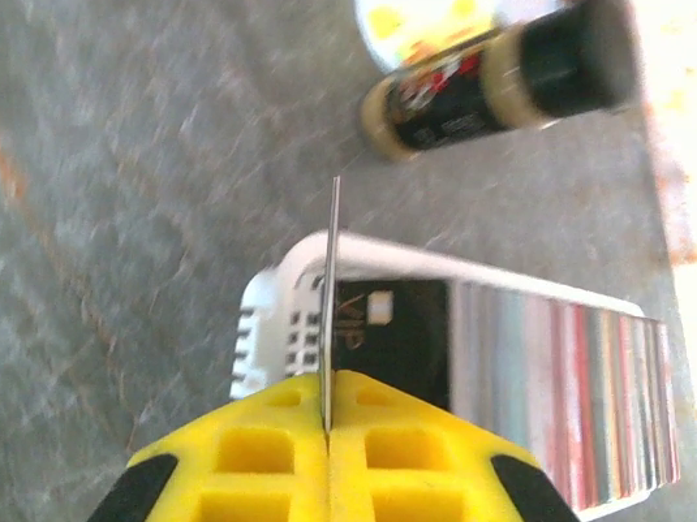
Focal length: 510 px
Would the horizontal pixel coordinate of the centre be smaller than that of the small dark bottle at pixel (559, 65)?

Yes.

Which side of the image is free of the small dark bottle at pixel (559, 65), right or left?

Left.

